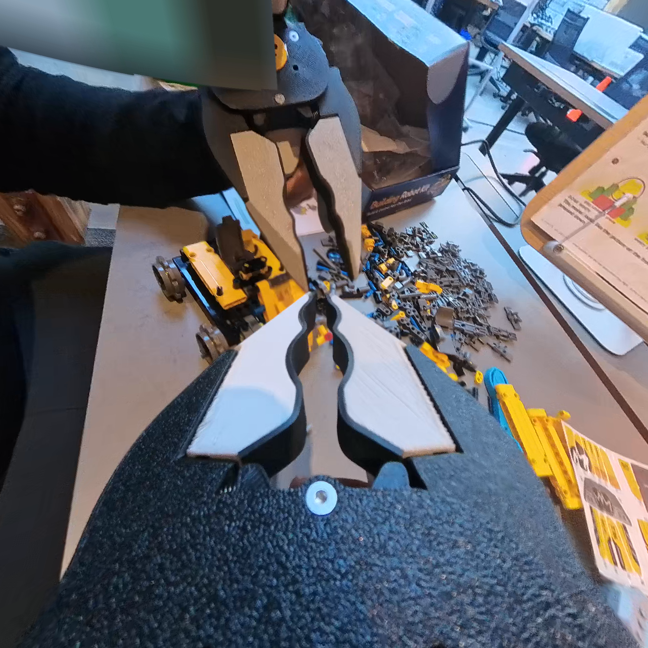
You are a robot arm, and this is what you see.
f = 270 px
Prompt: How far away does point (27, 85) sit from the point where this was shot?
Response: Roughly 0.240 meters.

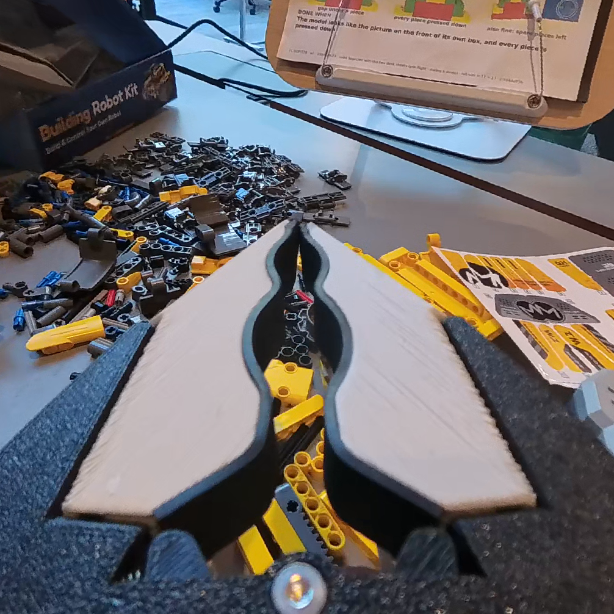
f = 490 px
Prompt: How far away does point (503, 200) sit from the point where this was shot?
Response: Roughly 0.439 meters.

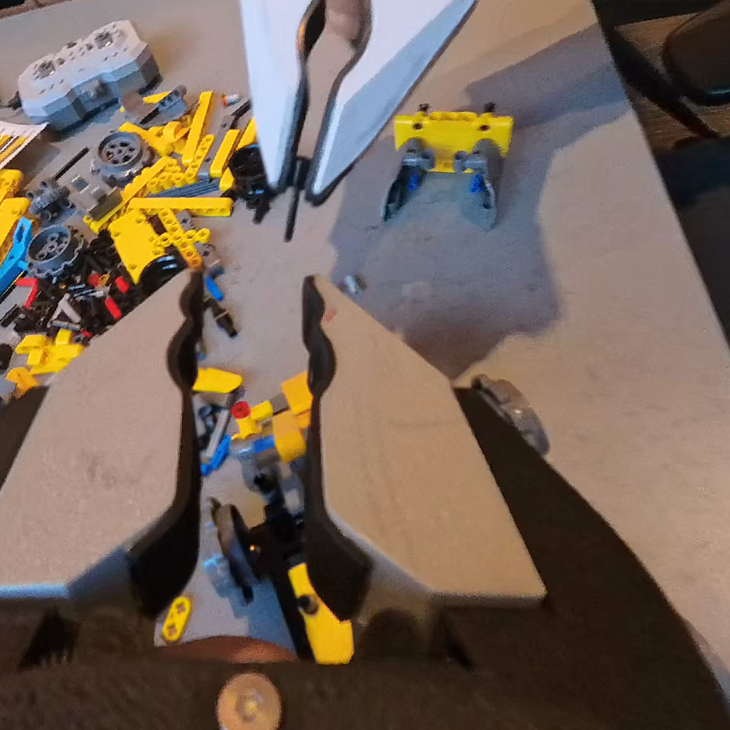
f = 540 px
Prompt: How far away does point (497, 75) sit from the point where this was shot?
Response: Roughly 0.339 meters.

